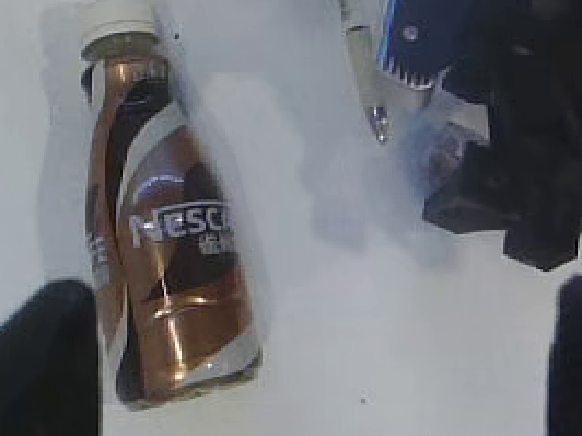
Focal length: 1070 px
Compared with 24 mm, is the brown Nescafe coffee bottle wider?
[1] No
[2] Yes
2
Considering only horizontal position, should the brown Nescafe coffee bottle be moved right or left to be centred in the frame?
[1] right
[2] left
1
